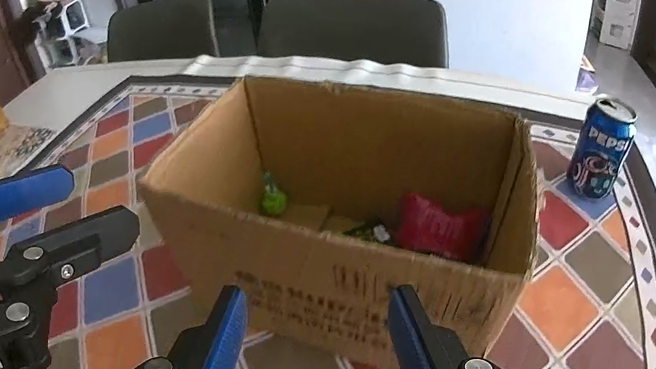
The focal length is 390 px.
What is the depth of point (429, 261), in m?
0.158
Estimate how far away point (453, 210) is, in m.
0.318
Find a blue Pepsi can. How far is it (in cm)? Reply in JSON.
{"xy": [601, 154], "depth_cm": 32.2}
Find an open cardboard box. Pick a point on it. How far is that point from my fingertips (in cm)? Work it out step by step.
Where the fingertips would meet: at (320, 297), depth: about 12.9 cm
Open cardboard box: at (343, 285), depth: about 19.6 cm
Ahead = object depth - fingertip depth = 19.6 - 12.9 = 6.7 cm
Right of the fingertips: about 1.3 cm
Down from the fingertips: about 1.2 cm
Total distance = sqrt(ahead^2 + right^2 + down^2) = sqrt(6.7^2 + 1.3^2 + 1.2^2) = 6.9 cm
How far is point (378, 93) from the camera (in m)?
0.276
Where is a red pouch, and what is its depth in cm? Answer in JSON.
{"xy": [443, 227], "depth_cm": 30.2}
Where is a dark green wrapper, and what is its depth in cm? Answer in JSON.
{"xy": [370, 230], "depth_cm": 34.7}
